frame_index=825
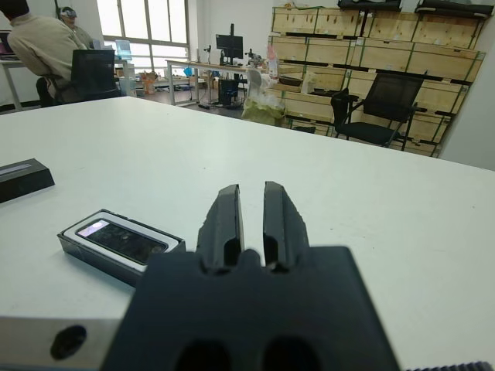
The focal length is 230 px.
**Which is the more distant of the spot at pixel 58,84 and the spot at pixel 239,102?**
It's the spot at pixel 239,102.

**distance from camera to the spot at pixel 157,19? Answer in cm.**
The camera is 412 centimetres from the spot at pixel 157,19.

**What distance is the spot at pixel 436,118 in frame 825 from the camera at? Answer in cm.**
Roughly 222 centimetres.

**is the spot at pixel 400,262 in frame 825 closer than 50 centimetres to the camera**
yes

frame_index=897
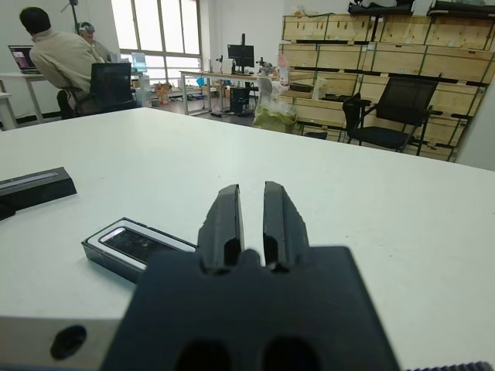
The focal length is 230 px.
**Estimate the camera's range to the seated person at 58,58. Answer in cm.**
Depth: 173 centimetres.

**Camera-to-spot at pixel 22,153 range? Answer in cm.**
It's about 46 centimetres away.

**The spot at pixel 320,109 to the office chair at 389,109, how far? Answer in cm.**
77 centimetres

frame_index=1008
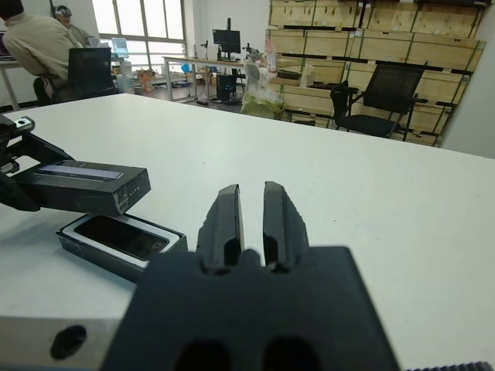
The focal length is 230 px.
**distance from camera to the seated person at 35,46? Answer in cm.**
Its depth is about 160 centimetres.

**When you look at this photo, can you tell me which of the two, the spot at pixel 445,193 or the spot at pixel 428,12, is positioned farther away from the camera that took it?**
The more distant is the spot at pixel 428,12.

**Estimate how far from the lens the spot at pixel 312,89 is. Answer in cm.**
It's roughly 257 centimetres from the lens.

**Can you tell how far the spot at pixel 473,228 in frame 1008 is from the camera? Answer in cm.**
That's 28 centimetres.

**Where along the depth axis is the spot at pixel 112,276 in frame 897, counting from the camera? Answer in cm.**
It's roughly 21 centimetres from the lens.

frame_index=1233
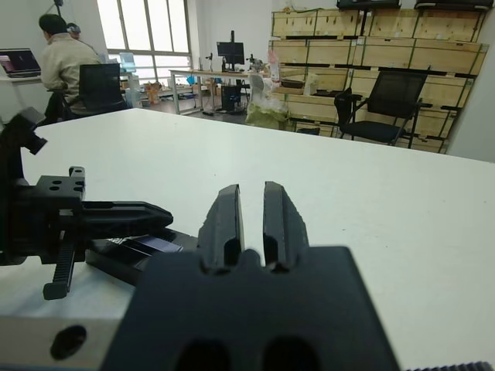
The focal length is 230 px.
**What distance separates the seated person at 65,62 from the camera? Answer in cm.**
178 centimetres or so.

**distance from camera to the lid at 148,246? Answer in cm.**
It's roughly 22 centimetres from the lens.

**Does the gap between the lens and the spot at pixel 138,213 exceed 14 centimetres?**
yes

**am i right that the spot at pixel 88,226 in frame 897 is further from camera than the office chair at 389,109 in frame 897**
no

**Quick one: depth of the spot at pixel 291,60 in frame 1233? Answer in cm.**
Depth: 279 centimetres.

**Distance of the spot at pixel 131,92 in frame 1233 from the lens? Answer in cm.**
The depth is 359 centimetres.

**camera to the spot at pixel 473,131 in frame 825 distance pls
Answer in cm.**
Approximately 191 centimetres.

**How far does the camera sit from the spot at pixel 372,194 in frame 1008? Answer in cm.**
Looks like 34 centimetres.

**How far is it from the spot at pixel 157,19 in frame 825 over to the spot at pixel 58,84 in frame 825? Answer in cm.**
I'd say 329 centimetres.

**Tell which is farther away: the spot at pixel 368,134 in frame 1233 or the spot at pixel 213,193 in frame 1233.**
The spot at pixel 368,134 in frame 1233.

